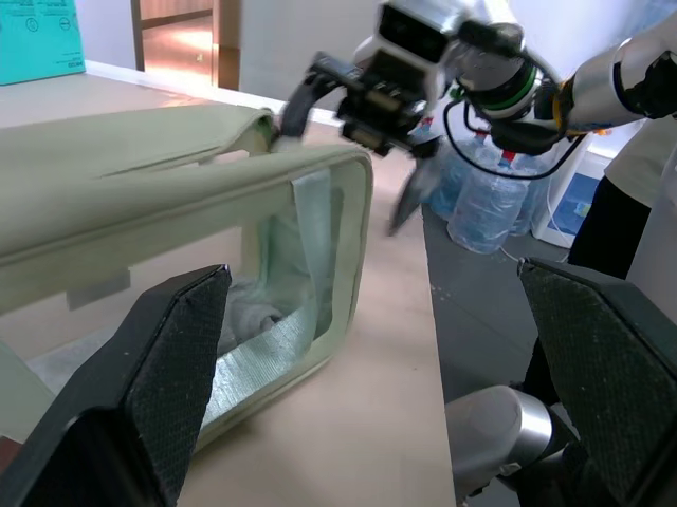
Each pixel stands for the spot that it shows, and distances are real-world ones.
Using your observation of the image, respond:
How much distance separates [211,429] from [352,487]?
0.082m

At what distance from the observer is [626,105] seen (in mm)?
333

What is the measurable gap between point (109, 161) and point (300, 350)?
0.154 metres

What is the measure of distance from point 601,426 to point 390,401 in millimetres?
214

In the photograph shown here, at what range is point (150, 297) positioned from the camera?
77 millimetres

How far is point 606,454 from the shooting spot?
69 millimetres

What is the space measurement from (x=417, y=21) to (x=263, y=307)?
208mm

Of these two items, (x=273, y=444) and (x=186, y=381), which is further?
(x=273, y=444)

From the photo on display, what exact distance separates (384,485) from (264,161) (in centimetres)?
18.2

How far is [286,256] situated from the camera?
261 mm

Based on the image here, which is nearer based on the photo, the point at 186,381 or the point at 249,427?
the point at 186,381

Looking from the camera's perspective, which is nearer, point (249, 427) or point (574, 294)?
point (574, 294)

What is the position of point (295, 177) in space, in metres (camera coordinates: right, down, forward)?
(-0.020, -0.035, 0.193)

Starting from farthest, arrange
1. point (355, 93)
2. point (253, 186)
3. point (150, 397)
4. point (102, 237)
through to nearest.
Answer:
point (355, 93)
point (253, 186)
point (102, 237)
point (150, 397)

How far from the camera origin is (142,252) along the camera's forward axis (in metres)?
0.145

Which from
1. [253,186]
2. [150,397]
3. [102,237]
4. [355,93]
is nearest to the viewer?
[150,397]

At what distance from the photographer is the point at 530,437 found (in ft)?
1.192

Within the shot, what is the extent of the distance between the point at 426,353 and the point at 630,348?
259mm

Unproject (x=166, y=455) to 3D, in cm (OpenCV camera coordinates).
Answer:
(-2.7, 3.2, 6.5)

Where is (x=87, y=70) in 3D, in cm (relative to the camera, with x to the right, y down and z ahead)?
(-45.3, -33.3, 74.0)

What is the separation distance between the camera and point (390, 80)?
293 millimetres

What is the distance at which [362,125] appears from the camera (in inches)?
12.57

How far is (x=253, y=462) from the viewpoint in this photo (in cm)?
22.3
